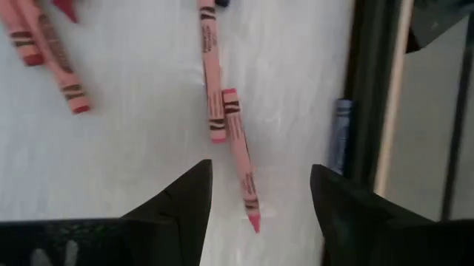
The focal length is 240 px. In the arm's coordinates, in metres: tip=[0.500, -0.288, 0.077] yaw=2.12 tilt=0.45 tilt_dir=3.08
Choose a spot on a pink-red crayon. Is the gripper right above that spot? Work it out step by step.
Pink-red crayon: pixel (229, 93)
Spot straight below the gripper: (241, 165)
Gap right in the image ≈ -0.008 m
Gap up in the image ≈ 0.042 m
Image right, in the arm's axes = (cos(yaw), sin(yaw)) = (cos(2.12), sin(2.12)) = (-0.522, 0.853)
Image up, in the arm's axes = (-sin(yaw), cos(yaw)) = (-0.853, -0.522)
Move = gap right · image right + gap up · image up = -0.008 · (-0.522, 0.853) + 0.042 · (-0.853, -0.522) = (-0.032, -0.029) m
Target = tip + move = (0.500, -0.288) + (-0.032, -0.029) = (0.468, -0.317) m
Distance to move = √((-0.032)² + (-0.029)²) = 0.043 m
Lined up (within 0.02 m)? 0.043 ≥ 0.02, so no
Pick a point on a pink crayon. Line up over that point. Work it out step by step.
Pink crayon: pixel (12, 18)
Spot straight below the gripper: (241, 165)
Gap right in the image ≈ -0.113 m
Gap up in the image ≈ 0.073 m
Image right, in the arm's axes = (cos(yaw), sin(yaw)) = (cos(2.12), sin(2.12)) = (-0.522, 0.853)
Image up, in the arm's axes = (-sin(yaw), cos(yaw)) = (-0.853, -0.522)
Move = gap right · image right + gap up · image up = -0.113 · (-0.522, 0.853) + 0.073 · (-0.853, -0.522) = (-0.003, -0.134) m
Target = tip + move = (0.500, -0.288) + (-0.003, -0.134) = (0.497, -0.422) m
Distance to move = √((-0.003)² + (-0.134)²) = 0.134 m
Lined up to begin with (within 0.02 m)? 0.134 ≥ 0.02, so no
